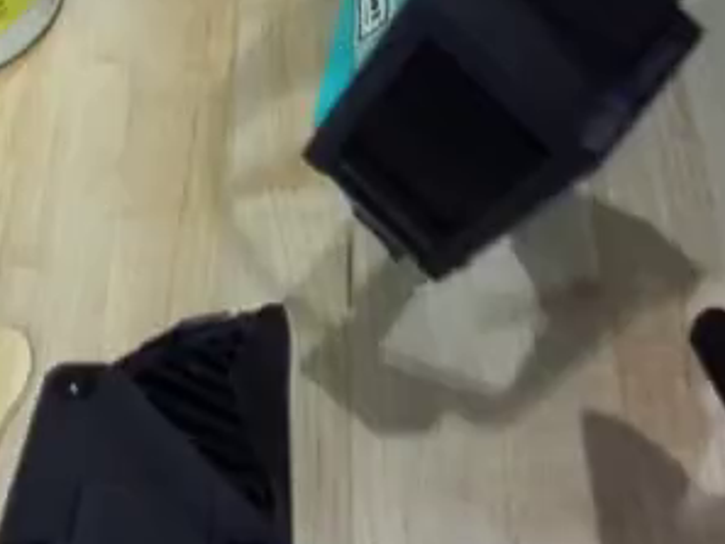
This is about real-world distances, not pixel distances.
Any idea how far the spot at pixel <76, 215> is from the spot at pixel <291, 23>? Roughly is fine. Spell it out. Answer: Thirteen centimetres.
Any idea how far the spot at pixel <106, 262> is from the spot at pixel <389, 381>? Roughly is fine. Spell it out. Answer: Twelve centimetres.
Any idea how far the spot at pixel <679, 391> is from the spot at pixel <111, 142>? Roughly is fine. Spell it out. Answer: Twenty-four centimetres.
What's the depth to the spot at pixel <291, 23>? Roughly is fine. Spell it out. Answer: Thirty-nine centimetres.
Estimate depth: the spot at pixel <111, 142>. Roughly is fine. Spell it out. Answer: Thirty-six centimetres.
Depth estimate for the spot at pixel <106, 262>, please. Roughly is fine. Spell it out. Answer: Thirty-four centimetres.
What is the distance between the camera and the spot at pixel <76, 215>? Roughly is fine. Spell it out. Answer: Thirty-four centimetres.
